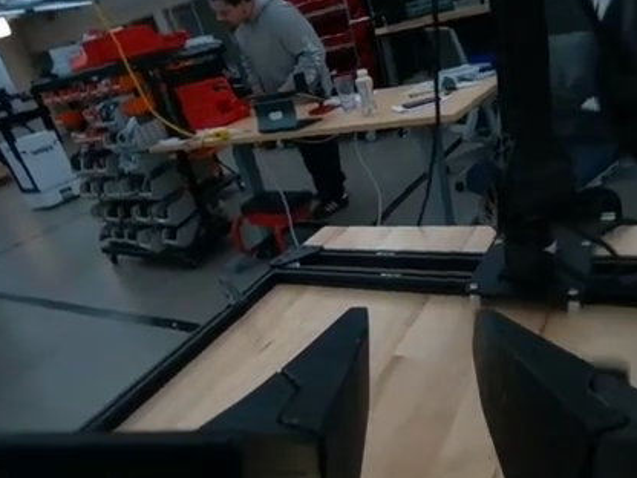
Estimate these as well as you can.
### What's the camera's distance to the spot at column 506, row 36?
roughly 419 millimeters

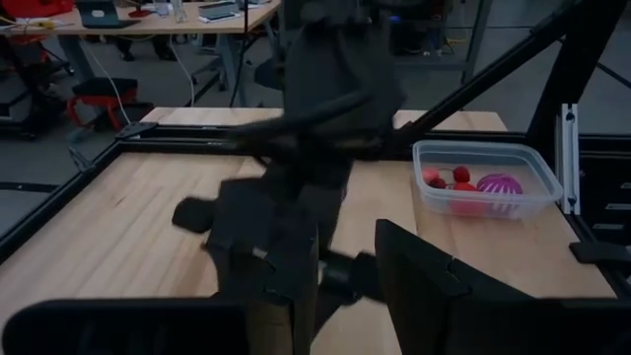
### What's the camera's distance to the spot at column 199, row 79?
roughly 3067 millimeters

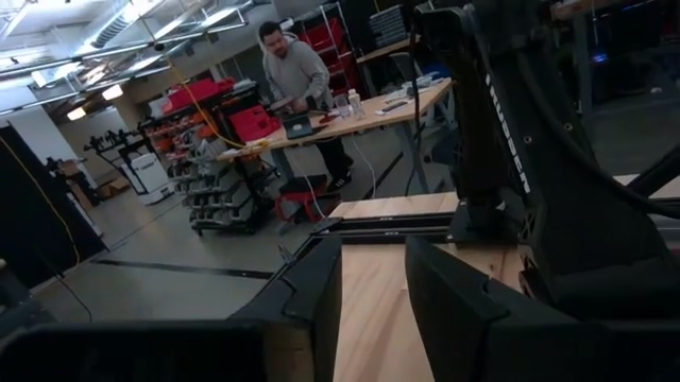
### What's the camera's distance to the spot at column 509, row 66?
roughly 228 millimeters

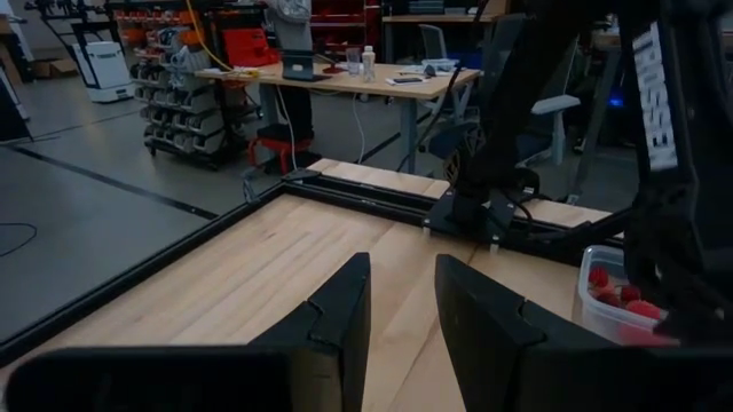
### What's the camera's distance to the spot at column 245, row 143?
roughly 3224 millimeters

